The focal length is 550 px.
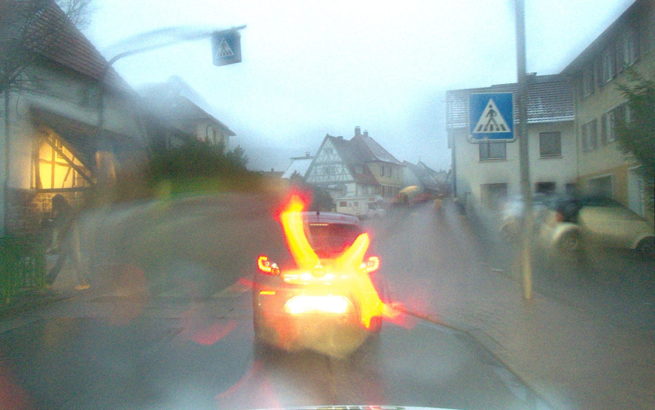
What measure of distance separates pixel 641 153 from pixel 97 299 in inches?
435

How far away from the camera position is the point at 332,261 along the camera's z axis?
6264 millimetres

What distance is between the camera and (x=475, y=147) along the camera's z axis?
36.0 feet

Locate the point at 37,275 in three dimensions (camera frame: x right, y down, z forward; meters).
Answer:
(-4.97, 1.19, 9.28)

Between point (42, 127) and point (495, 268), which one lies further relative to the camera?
point (42, 127)

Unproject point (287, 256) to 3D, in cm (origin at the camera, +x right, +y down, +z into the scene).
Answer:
(-51, 59, 625)

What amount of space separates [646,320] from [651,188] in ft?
18.2

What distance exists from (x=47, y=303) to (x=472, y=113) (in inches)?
292

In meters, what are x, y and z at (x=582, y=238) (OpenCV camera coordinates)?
(6.04, 0.86, 13.35)

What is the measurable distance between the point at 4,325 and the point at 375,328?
4952 mm

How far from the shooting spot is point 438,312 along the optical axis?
8097 mm

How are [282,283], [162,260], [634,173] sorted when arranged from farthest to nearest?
1. [162,260]
2. [634,173]
3. [282,283]

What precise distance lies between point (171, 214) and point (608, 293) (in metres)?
19.8

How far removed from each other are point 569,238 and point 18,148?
1908cm

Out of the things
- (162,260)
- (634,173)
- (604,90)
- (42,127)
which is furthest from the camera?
(604,90)

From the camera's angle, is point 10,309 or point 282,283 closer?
point 282,283

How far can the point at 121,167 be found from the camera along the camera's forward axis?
56.3ft

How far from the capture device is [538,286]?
10038 mm

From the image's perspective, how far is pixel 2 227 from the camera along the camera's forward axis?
66.1ft

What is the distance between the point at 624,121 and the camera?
40.2 ft

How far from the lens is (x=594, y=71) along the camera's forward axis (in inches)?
966

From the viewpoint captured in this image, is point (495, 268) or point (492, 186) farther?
point (492, 186)

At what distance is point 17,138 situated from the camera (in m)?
20.5
